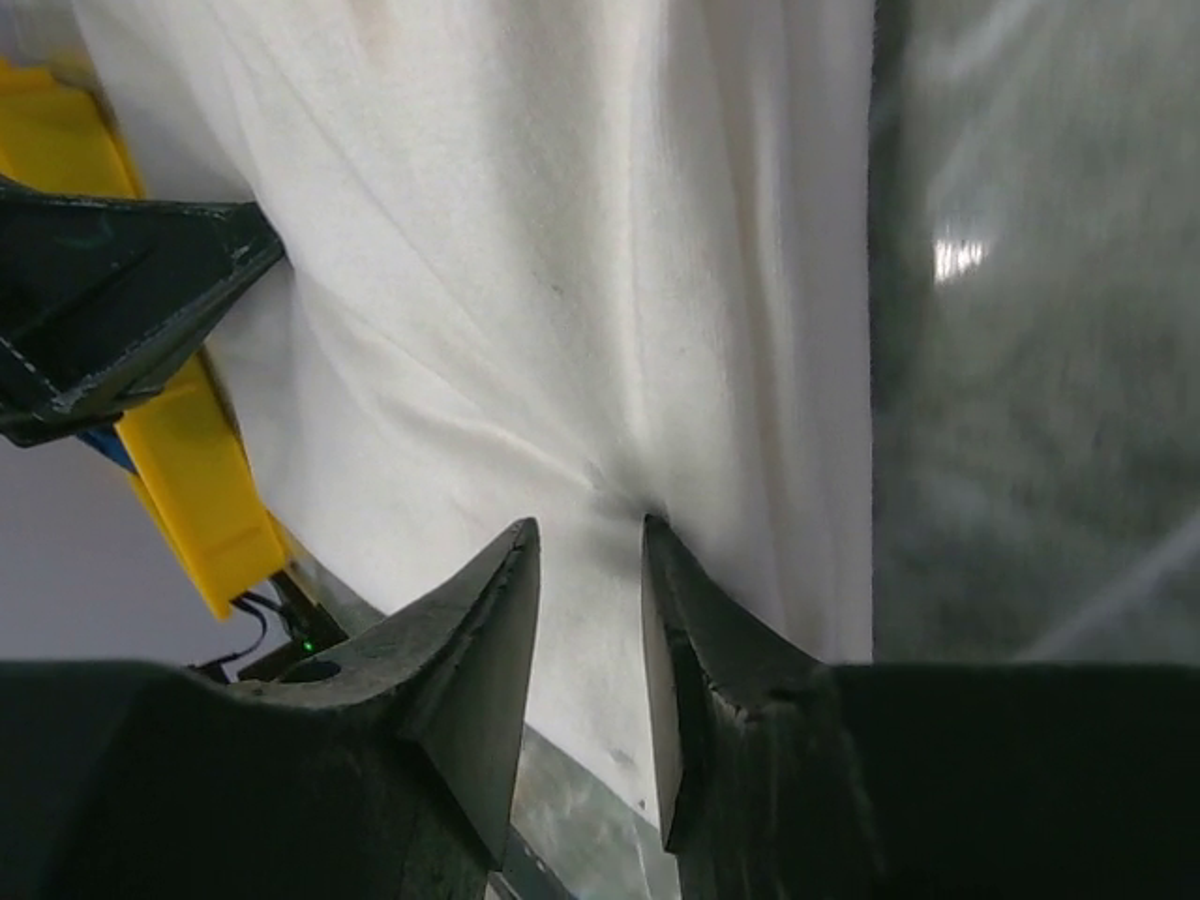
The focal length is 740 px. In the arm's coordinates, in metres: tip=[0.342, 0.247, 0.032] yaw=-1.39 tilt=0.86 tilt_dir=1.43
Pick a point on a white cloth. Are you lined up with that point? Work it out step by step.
White cloth: pixel (569, 300)
Spot straight below the gripper: (604, 528)
Offset right in the picture ≈ -0.006 m
Offset up in the picture ≈ 0.048 m
Picture right, in the arm's axes = (cos(yaw), sin(yaw)) = (cos(-1.39), sin(-1.39)) = (0.180, -0.984)
Picture up, in the arm's axes = (-sin(yaw), cos(yaw)) = (0.984, 0.180)
Move = offset right × picture right + offset up × picture up = -0.006 × (0.180, -0.984) + 0.048 × (0.984, 0.180) = (0.046, 0.015) m
Target = tip + move = (0.342, 0.247) + (0.046, 0.015) = (0.388, 0.262) m
Distance to move = √(0.046² + 0.015²) = 0.048 m
Lined up (within 0.02 m)? 0.048 ≥ 0.02, so no
